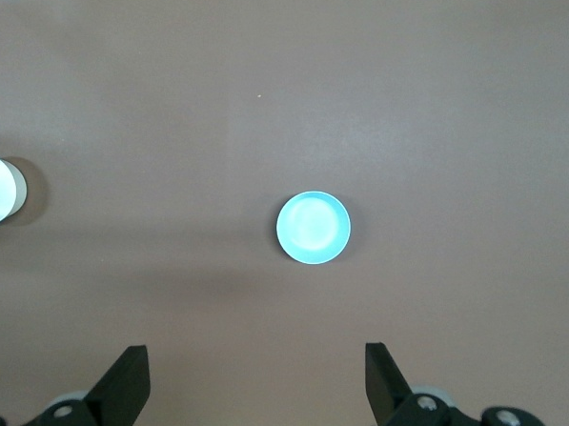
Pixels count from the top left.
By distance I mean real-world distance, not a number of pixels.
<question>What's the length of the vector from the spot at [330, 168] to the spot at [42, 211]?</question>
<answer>About 512 millimetres.</answer>
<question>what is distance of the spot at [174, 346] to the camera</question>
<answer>About 665 millimetres.</answer>
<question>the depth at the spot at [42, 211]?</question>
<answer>About 643 millimetres.</answer>
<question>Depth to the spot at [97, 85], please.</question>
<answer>About 625 millimetres.</answer>
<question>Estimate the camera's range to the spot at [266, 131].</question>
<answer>About 634 millimetres.</answer>
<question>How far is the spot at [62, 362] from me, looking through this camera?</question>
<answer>About 666 millimetres.</answer>
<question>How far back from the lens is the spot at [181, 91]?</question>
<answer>About 626 millimetres.</answer>
